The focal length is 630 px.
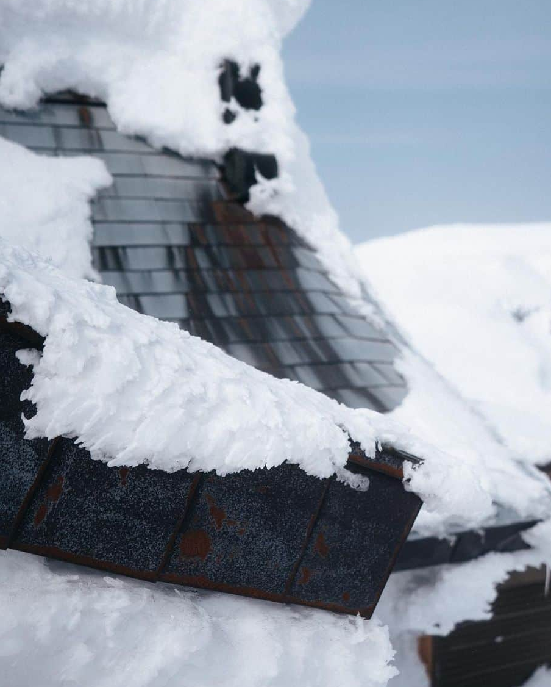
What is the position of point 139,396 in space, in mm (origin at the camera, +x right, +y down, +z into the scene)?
(-276, 108, 1285)

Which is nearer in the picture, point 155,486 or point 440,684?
point 155,486

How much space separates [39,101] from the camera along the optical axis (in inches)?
165

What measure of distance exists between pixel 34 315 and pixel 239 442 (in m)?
0.50

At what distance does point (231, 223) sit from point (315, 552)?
3.00m

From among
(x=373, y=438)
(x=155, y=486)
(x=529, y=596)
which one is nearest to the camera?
(x=155, y=486)

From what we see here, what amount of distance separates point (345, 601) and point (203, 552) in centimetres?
49

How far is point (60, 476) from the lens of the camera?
131 centimetres

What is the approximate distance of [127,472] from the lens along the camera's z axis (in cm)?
136

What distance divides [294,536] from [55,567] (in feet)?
1.91

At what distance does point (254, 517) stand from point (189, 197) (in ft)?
10.2

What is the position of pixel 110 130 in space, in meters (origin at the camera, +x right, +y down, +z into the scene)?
(-1.11, -1.42, 4.30)

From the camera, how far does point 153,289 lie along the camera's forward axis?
366cm

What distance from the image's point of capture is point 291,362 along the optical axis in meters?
3.68

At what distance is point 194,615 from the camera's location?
4.63ft

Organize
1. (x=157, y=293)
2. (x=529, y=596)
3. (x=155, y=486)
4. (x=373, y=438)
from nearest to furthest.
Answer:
(x=155, y=486), (x=373, y=438), (x=157, y=293), (x=529, y=596)

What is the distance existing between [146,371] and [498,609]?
380cm

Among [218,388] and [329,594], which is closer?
[218,388]

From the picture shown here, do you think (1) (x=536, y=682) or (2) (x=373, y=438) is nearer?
(2) (x=373, y=438)

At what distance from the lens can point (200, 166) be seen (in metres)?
4.47

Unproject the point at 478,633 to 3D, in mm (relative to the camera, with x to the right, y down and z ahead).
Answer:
(1362, 1937, 4181)

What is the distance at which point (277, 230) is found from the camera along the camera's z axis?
14.8 feet

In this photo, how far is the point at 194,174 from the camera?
440 centimetres
